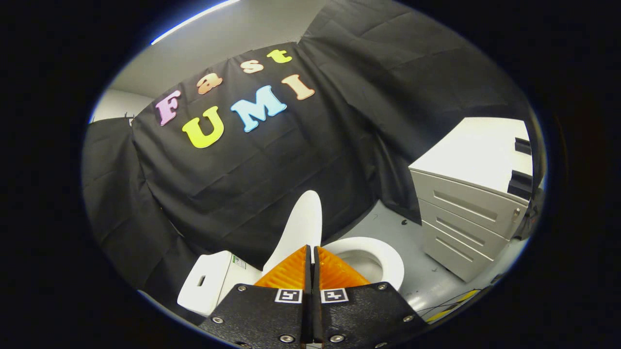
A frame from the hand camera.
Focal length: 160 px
Query: Is the toilet seat @ [388, 257] located more distant from the camera compared to the small label @ [238, 262]? Return a boolean.
Result: false
Query: Is the spot at pixel [277, 112] located more distant from the camera compared to the spot at pixel [344, 231]? Return a boolean.
Result: false
Query: Is the spot at pixel [384, 125] located more distant from the camera compared to the spot at pixel [432, 237]? Return a boolean.
Result: true
